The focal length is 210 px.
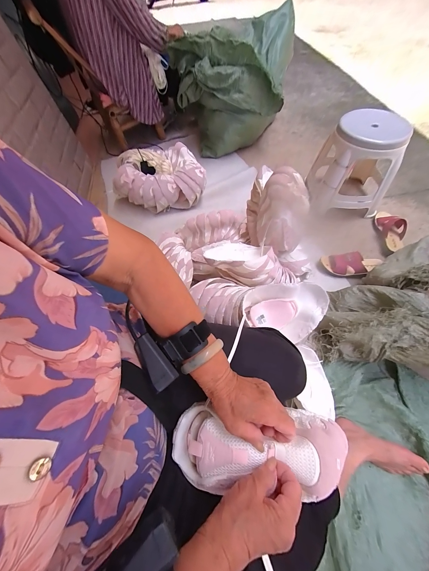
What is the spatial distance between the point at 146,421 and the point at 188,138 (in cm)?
148.7

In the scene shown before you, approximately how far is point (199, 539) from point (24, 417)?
19.9 centimetres

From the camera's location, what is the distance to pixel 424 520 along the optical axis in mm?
491

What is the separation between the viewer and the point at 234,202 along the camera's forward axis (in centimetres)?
106.7

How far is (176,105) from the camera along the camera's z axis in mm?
1427

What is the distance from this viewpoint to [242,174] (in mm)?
1103

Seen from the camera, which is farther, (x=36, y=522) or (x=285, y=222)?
(x=285, y=222)

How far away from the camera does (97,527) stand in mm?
203

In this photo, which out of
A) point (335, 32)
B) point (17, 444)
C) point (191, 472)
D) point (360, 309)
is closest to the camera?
point (17, 444)

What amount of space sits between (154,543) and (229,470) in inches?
4.63

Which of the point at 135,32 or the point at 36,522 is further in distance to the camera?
the point at 135,32

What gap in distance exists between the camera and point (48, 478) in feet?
0.475

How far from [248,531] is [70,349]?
24.0cm

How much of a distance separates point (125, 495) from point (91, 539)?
3.7 cm

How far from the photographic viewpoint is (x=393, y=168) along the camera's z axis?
796 mm

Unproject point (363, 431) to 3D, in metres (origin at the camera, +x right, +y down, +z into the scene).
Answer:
(0.380, 0.375, 0.541)

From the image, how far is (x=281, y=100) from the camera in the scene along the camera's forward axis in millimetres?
1039

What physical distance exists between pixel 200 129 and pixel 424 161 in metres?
1.186

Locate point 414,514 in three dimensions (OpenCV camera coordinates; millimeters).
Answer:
(467, 537, 496)

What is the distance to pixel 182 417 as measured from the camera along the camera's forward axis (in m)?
0.326

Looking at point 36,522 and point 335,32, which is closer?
point 36,522

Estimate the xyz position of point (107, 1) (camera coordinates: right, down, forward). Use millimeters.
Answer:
(-418, -1111, 827)

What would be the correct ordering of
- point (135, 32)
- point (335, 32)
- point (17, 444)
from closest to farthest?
point (17, 444) → point (135, 32) → point (335, 32)
